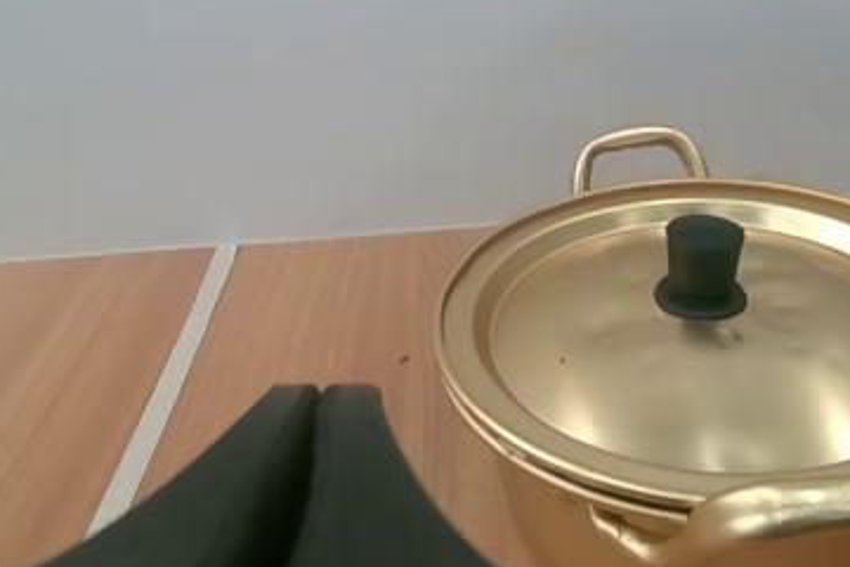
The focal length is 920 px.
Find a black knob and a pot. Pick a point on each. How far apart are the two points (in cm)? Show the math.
Black knob: pixel (700, 291), depth ≈ 27.3 cm
Pot: pixel (730, 386), depth ≈ 24.8 cm
Gap across the image ≈ 2.3 cm
Depth gap = 27.3 - 24.8 = 2.5 cm
Total distance = √(gap across the image² + depth gap²) = √(2.3² + 2.5²) = 3.4 cm
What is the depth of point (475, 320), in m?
0.296
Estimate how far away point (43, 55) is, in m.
0.471
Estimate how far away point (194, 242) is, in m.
0.520
